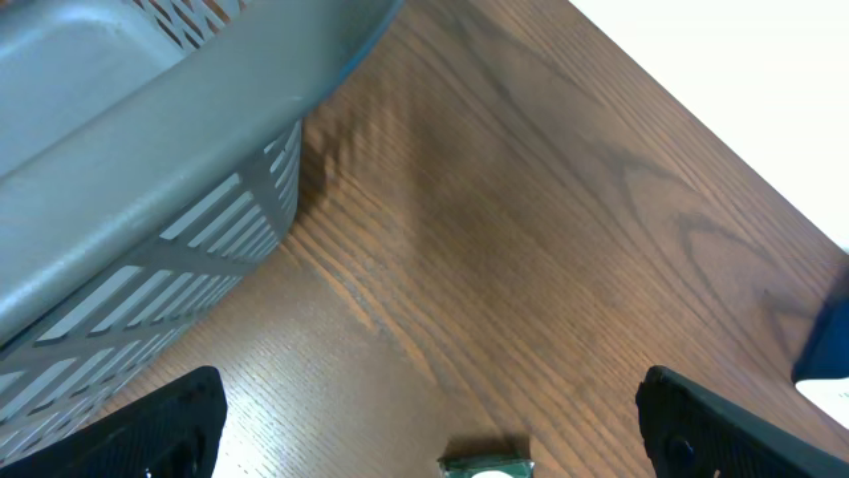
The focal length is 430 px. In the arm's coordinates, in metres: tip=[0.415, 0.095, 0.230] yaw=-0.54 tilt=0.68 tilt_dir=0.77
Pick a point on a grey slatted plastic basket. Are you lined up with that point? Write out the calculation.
Grey slatted plastic basket: pixel (151, 130)
Going straight down, the gripper lands at: (359, 344)
Gap right in the image: about -0.055 m
Gap up in the image: about 0.050 m
Image right, in the arm's axes = (cos(yaw), sin(yaw)) = (cos(-0.54), sin(-0.54)) = (0.858, -0.514)
Image up, in the arm's axes = (-sin(yaw), cos(yaw)) = (0.514, 0.858)
Move = gap right * image right + gap up * image up = -0.055 * (0.858, -0.514) + 0.050 * (0.514, 0.858) = (-0.021, 0.071) m
New position = tip + move = (0.415, 0.095) + (-0.021, 0.071) = (0.394, 0.166) m
Distance to move = sqrt((-0.021)^2 + 0.071^2) = 0.074 m
Lined up (within 0.02 m)? 0.074 >= 0.02, so no
